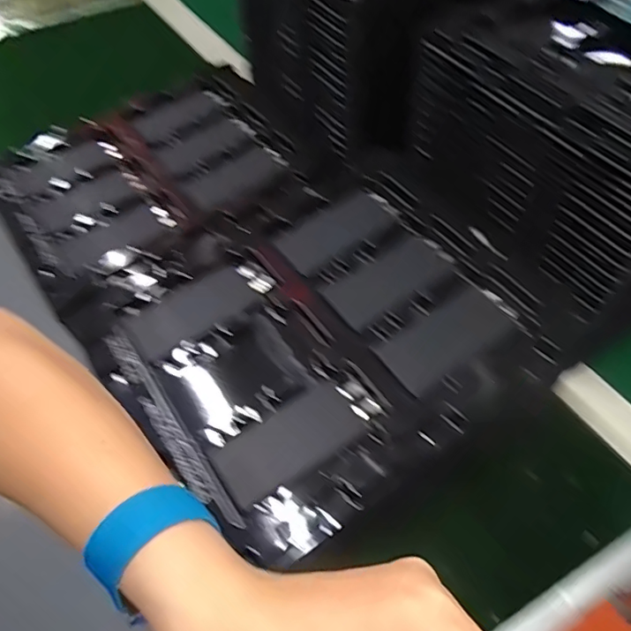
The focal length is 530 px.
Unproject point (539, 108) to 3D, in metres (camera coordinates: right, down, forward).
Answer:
(0.141, -0.129, 0.342)

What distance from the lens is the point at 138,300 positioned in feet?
1.22

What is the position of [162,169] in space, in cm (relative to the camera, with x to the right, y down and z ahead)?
(-14.0, -13.3, 50.3)

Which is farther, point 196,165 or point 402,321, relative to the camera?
point 196,165

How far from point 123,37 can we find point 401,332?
81.9cm

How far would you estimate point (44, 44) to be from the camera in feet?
2.87

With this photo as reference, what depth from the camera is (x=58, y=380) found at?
26.5 cm

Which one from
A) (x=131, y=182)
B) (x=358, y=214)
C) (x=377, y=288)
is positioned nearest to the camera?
(x=377, y=288)

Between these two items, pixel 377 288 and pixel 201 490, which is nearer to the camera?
pixel 201 490

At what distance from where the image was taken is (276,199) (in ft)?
1.46

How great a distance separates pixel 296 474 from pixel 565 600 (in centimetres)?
16.1

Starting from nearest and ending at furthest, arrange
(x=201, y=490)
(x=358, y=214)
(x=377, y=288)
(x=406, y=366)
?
1. (x=201, y=490)
2. (x=406, y=366)
3. (x=377, y=288)
4. (x=358, y=214)

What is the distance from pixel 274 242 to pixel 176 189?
151mm

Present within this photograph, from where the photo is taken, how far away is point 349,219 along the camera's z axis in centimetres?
40.1

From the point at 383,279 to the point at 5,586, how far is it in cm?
33.8

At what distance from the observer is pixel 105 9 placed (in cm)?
86.3

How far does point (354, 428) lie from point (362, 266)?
12.1 cm

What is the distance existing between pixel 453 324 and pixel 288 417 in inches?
4.71

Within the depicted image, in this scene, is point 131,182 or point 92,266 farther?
point 131,182

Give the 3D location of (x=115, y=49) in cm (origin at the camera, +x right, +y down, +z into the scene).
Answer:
(-33.0, -43.5, 91.8)

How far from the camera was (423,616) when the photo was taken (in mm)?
162

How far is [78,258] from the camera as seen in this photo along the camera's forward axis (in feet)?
1.47

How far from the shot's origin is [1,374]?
9.93 inches
